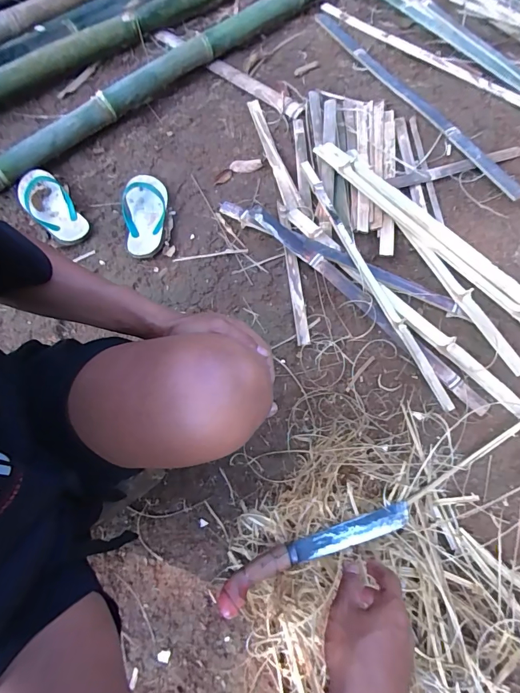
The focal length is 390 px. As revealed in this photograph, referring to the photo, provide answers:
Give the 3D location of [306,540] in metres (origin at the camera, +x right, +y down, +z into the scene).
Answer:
(0.077, 0.325, 0.652)

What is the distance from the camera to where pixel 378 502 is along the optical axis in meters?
0.702

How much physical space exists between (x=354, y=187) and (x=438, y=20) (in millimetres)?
687

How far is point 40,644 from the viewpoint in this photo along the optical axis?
368mm

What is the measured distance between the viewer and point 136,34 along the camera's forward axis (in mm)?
1150

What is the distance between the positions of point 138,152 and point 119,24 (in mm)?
429

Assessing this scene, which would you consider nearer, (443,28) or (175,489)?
(175,489)

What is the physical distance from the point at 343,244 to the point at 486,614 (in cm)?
72.4

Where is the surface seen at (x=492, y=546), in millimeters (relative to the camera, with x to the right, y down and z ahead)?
(402, 345, 673)

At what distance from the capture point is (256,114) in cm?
106.1

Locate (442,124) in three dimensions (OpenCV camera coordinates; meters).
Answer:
(0.470, -0.574, 1.009)

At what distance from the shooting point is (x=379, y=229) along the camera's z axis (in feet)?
2.964

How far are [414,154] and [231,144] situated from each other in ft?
1.557

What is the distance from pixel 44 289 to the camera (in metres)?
0.406

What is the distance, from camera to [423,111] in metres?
1.039

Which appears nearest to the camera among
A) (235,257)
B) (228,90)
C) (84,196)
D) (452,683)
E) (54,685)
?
(54,685)

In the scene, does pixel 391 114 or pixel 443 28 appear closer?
pixel 391 114

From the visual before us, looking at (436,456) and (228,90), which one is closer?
(436,456)

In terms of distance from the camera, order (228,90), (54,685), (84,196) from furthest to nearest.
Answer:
(228,90)
(84,196)
(54,685)

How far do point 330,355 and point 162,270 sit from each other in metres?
0.413

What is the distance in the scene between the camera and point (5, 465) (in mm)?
282

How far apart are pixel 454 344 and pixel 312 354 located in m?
0.286

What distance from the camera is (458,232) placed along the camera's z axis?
886mm
